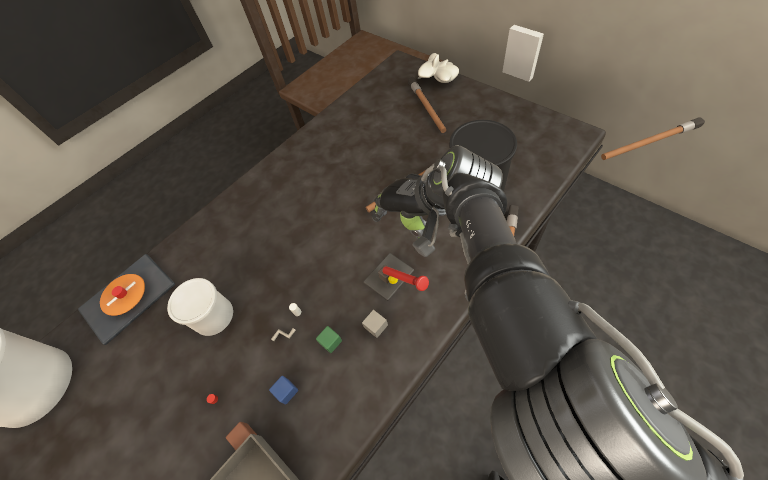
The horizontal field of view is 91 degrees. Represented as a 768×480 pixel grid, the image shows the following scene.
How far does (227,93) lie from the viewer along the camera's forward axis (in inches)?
98.17

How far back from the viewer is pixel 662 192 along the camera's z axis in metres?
1.668

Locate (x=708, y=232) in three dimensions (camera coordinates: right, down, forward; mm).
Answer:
(1391, -32, 1626)

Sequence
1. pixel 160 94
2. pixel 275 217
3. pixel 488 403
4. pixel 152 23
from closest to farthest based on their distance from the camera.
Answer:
pixel 275 217
pixel 488 403
pixel 152 23
pixel 160 94

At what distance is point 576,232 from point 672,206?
43.5cm

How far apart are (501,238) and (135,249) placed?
6.876 ft

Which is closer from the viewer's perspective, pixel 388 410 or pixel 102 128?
pixel 388 410

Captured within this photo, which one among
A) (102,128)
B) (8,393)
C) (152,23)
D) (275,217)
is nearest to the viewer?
(8,393)

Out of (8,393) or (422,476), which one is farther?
(422,476)

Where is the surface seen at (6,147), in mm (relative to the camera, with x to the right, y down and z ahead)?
(-1780, -436, 1789)

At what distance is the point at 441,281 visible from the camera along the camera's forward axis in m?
0.795

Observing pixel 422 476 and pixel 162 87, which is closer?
pixel 422 476

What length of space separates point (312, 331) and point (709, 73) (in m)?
1.509

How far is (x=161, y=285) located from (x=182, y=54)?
178.6 centimetres

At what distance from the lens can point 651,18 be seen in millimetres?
1256

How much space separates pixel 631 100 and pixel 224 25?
2201 mm

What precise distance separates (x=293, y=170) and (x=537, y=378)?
0.889 m

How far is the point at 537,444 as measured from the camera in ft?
0.713

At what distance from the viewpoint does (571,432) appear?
20.6 cm

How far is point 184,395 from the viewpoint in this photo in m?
0.730

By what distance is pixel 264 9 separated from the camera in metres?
2.405

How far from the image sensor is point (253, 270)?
861 mm

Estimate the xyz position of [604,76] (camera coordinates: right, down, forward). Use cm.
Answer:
(86.3, -64.0, 148.5)
